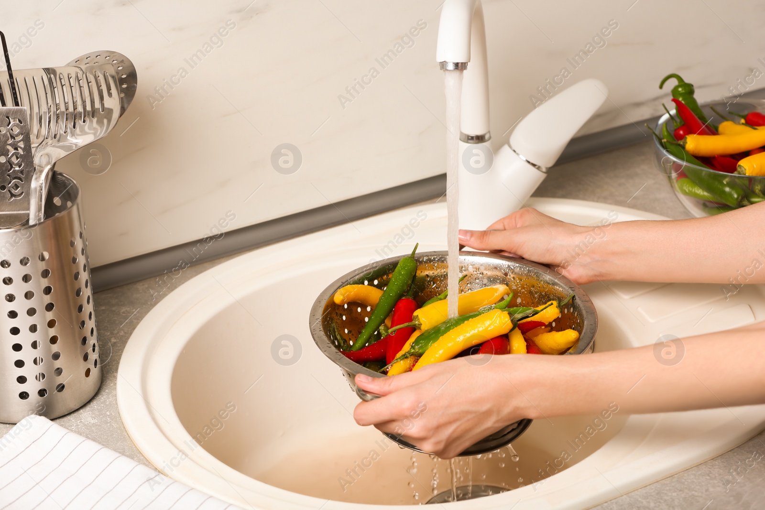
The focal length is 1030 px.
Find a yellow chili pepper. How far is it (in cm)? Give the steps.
Pixel: (466, 336)
Edges: (412, 368), (509, 315)
Apparent size = √((509 − 412)² + (368 − 315)²) = 111 px
True size ≈ 9.5 cm
Distance from the camera = focal length × true size / apparent size = 1030 × 9.5 / 111 = 88.2 cm
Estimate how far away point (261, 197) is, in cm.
109.3
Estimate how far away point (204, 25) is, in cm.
99.4
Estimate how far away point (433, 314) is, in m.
0.93
